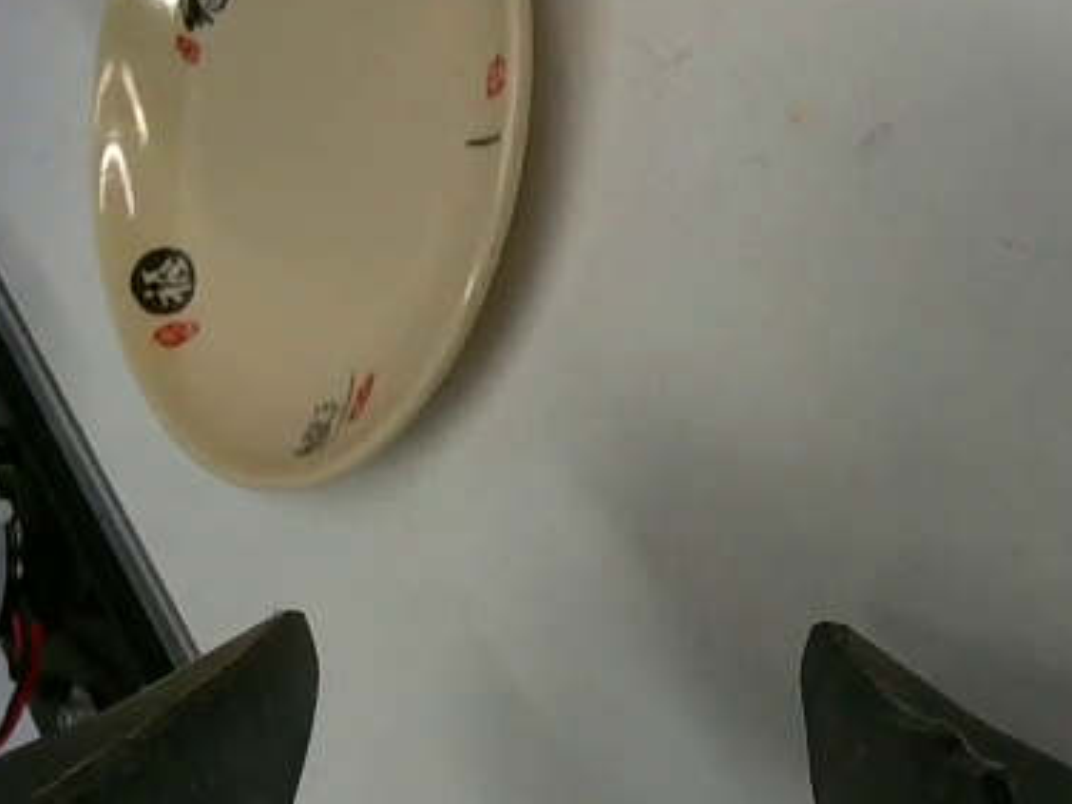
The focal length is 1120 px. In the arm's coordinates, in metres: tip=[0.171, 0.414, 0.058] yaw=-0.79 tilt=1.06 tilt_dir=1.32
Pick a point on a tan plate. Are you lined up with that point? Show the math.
Tan plate: pixel (312, 84)
Going straight down, the gripper lands at: (732, 625)
Offset right in the image ≈ -0.107 m
Offset up in the image ≈ 0.108 m
Image right, in the arm's axes = (cos(yaw), sin(yaw)) = (cos(-0.79), sin(-0.79)) = (0.704, -0.710)
Image up, in the arm's axes = (-sin(yaw), cos(yaw)) = (0.710, 0.704)
Move = offset right * image right + offset up * image up = -0.107 * (0.704, -0.710) + 0.108 * (0.710, 0.704) = (0.001, 0.152) m
New position = tip + move = (0.171, 0.414) + (0.001, 0.152) = (0.172, 0.566) m
Distance to move = sqrt(0.001^2 + 0.152^2) = 0.152 m
Lined up (within 0.02 m)? 0.152 >= 0.02, so no
